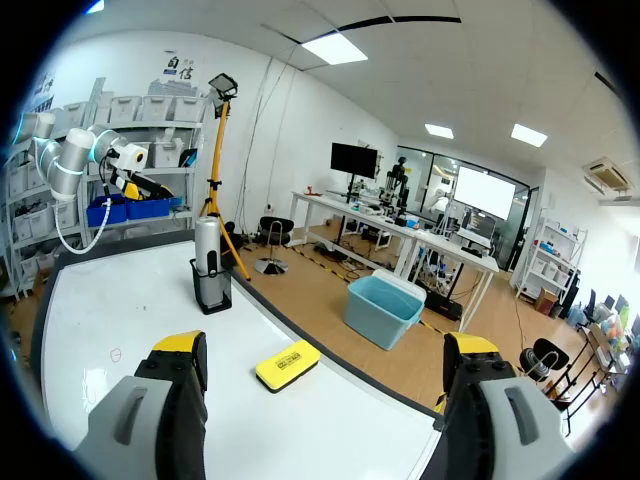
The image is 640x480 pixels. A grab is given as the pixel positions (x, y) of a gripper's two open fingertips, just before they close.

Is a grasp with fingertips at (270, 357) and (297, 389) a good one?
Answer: Yes

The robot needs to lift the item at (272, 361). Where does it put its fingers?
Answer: [[274, 352], [307, 385]]

